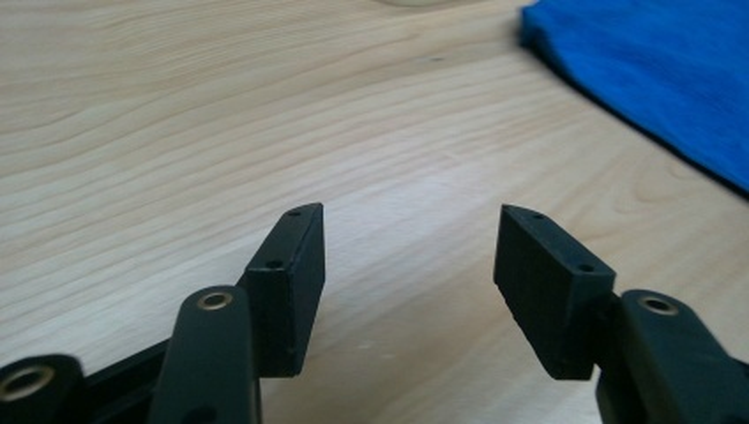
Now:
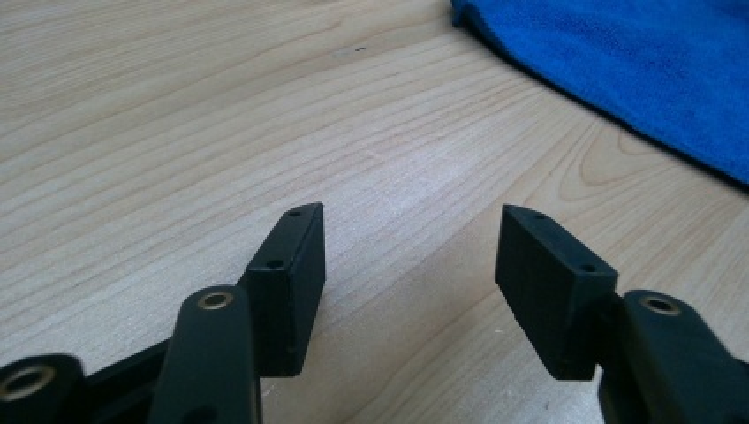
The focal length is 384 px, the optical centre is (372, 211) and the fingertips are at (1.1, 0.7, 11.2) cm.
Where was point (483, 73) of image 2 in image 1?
[546, 91]
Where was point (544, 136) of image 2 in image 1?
[602, 154]
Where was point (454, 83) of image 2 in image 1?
[521, 98]
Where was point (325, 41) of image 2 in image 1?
[405, 50]
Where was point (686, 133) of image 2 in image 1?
[731, 163]
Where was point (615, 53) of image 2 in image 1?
[669, 85]
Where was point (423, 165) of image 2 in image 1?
[492, 168]
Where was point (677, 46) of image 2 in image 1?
[727, 83]
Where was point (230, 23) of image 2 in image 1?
[321, 25]
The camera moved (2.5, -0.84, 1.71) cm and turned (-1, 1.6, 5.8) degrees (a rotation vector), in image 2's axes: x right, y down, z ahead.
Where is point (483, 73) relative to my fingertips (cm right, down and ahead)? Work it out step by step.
Same point in image 1: (546, 91)
Lens distortion: small
Corrected for the turn = (546, 91) rotated by (1, -1.6, -5.8) degrees = (521, 69)
Shift in x = 521 − 483 = 38 px
Pixels from centre = 521 − 372 = 149 px
Depth = (focal length × move right − pixels from centre × move ahead) / shift = (384 × 2.5 − 149 × 1.71) / 38 = (960 − 254.79) / 38 = 705.21 / 38 = 18.6 cm
Right of the camera = (x − centre x) × depth / focal length = (483 − 372) × 18.6 / 384 = 5.4 cm
Down from the camera = (y − centre y) × depth / focal length = (73 − 211) × 18.6 / 384 = -6.7 cm
Offset = (right, down, depth) − fingertips = (5.4, -6.7, 18.6) − (1.1, 0.7, 11.2) = (4.3, -7.4, 7.4) cm
Would closing now pinch that exact spot? no
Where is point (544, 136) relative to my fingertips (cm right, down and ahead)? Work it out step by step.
Same point in image 1: (602, 154)
Lens distortion: small
Corrected for the turn = (602, 154) rotated by (1, -1.6, -5.8) degrees = (581, 126)
Shift in x = 581 − 544 = 37 px
Pixels from centre = 581 − 372 = 209 px
Depth = (focal length × move right − pixels from centre × move ahead) / shift = (384 × 2.5 − 209 × 1.71) / 37 = (960 − 357.39) / 37 = 602.61 / 37 = 16.3 cm
Right of the camera = (x − centre x) × depth / focal length = (544 − 372) × 16.3 / 384 = 7.3 cm
Down from the camera = (y − centre y) × depth / focal length = (136 − 211) × 16.3 / 384 = -3.2 cm
Offset = (right, down, depth) − fingertips = (7.3, -3.2, 16.3) − (1.1, 0.7, 11.2) = (6.2, -3.9, 5.1) cm
Would closing now pinch that exact spot? no
